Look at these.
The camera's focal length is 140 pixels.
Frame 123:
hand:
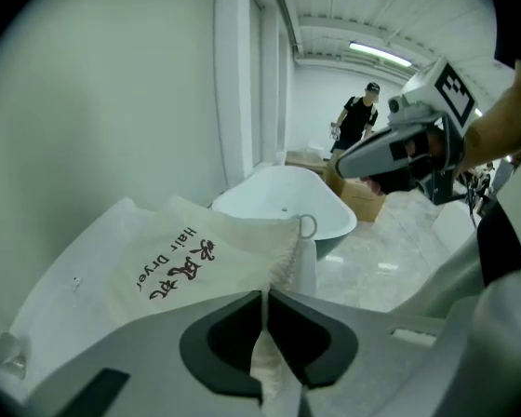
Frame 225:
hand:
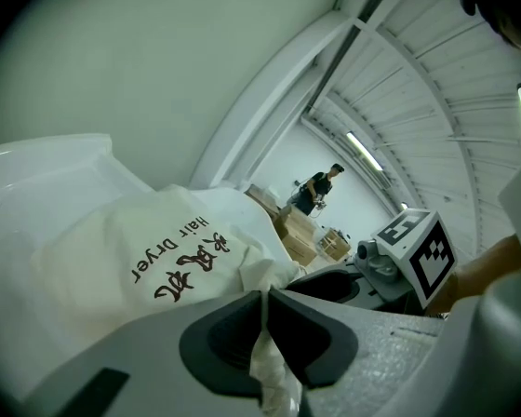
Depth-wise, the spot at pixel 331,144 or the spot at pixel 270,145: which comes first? The spot at pixel 270,145
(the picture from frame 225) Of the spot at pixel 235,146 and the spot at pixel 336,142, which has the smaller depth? The spot at pixel 235,146
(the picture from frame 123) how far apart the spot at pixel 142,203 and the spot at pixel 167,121 Roughly 38.4 cm
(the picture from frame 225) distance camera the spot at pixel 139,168 Roughly 49.1 cm
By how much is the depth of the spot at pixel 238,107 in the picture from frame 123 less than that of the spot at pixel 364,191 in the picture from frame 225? 304.3 cm
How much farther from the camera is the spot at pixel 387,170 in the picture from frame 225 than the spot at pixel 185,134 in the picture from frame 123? 228.6 cm
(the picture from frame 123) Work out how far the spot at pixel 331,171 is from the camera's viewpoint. Roughly 177.4 cm
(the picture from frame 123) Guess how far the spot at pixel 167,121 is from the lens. Roughly 52.9 cm
